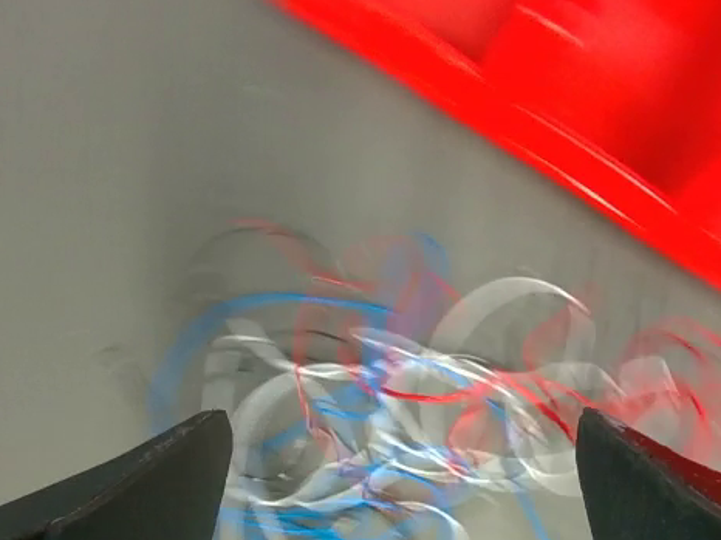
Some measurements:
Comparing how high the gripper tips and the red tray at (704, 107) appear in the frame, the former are lower.
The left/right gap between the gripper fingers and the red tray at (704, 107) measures 17.4 cm right.
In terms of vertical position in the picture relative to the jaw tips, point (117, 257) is further up.
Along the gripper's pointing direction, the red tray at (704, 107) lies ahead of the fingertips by 24.6 cm.
